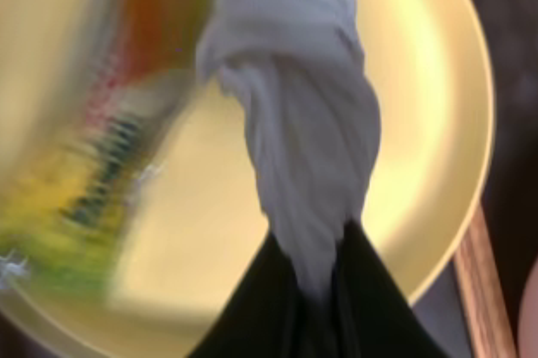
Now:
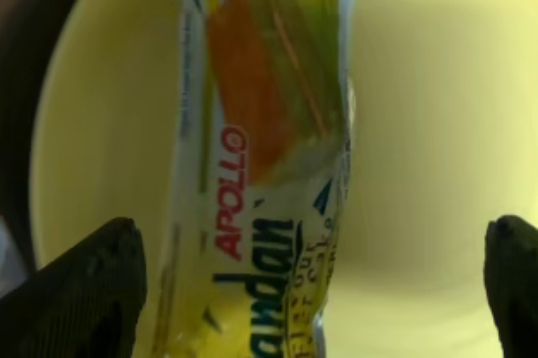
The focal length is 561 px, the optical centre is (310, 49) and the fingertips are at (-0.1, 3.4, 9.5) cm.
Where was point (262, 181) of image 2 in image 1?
[129, 85]
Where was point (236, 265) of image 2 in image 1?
[90, 139]
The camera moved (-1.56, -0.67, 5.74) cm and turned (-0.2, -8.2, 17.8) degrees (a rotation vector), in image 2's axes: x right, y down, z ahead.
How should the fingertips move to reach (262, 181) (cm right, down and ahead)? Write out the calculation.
Same point in image 1: (129, 85)
Lens distortion: small
Without the rotation = (129, 85) rotated by (0.2, 8.2, -17.8) degrees = (232, 122)
Parallax in y = 122 - 181 = -59 px
Pixels from centre = 122 - 49 = 73 px
Depth = (focal length * move down - pixels from centre * move ahead) / parallax = (561 * (-0.67) - 73 * 5.74) / (-59) = (-375.87 - 419.02) / (-59) = -794.89 / (-59) = 13.5 cm
Right of the camera = (x - centre x) * depth / focal length = (262 - 310) * 13.5 / 561 = -1.2 cm
Down from the camera = (y - centre y) * depth / focal length = (181 - 49) * 13.5 / 561 = 3.2 cm
Offset = (right, down, depth) - fingertips = (-1.2, 3.2, 13.5) - (-0.1, 3.4, 9.5) = (-1.1, -0.2, 4.0) cm
Would closing now pinch that exact spot? no
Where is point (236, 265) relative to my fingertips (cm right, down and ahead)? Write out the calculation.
Same point in image 1: (90, 139)
Lens distortion: small
Without the rotation = (90, 139) rotated by (0.2, 8.2, -17.8) degrees = (213, 182)
Parallax in y = 182 - 265 = -83 px
Pixels from centre = 182 - 49 = 133 px
Depth = (focal length * move down - pixels from centre * move ahead) / parallax = (561 * (-0.67) - 133 * 5.74) / (-83) = (-375.87 - 763.42) / (-83) = -1139.29 / (-83) = 13.7 cm
Right of the camera = (x - centre x) * depth / focal length = (236 - 310) * 13.7 / 561 = -1.8 cm
Down from the camera = (y - centre y) * depth / focal length = (265 - 49) * 13.7 / 561 = 5.3 cm
Offset = (right, down, depth) - fingertips = (-1.8, 5.3, 13.7) - (-0.1, 3.4, 9.5) = (-1.7, 1.9, 4.2) cm
Would closing now pinch that exact spot? no
